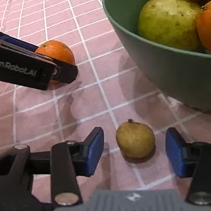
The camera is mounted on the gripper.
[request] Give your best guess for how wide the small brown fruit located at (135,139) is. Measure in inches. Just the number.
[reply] 1.0
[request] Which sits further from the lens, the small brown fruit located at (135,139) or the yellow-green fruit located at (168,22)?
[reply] yellow-green fruit
